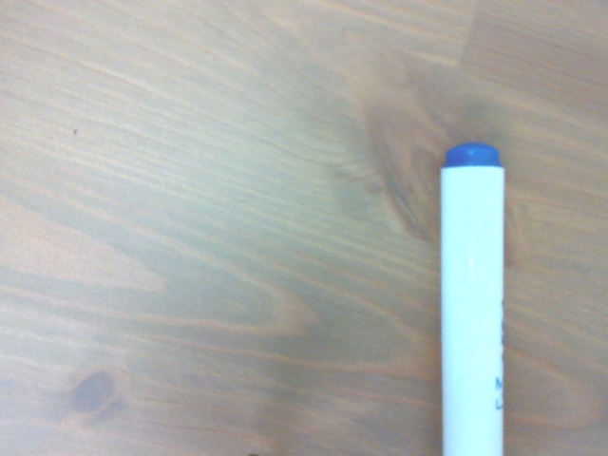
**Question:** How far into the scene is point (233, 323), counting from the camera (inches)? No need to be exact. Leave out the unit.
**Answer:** 6

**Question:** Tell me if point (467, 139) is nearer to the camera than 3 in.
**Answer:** no

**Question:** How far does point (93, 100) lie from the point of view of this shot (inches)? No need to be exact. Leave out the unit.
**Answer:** 6

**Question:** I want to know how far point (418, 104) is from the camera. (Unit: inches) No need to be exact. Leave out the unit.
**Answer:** 6

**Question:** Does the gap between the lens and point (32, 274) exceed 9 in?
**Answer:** no

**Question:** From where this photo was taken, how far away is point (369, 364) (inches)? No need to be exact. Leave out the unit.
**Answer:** 6

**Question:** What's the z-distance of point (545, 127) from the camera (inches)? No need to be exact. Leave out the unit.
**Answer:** 6

